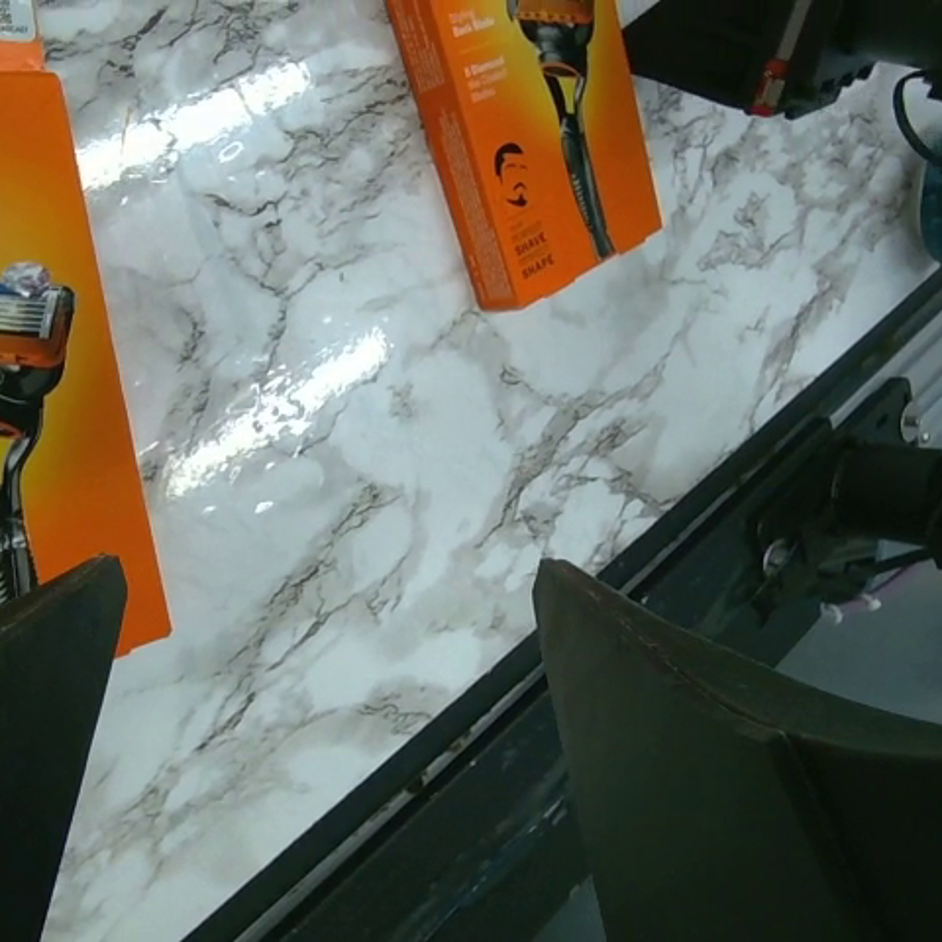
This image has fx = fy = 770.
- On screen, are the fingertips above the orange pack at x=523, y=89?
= no
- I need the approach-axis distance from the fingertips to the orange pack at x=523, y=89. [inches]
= 9.3
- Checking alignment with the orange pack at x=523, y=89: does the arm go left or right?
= right
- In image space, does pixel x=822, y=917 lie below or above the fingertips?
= below
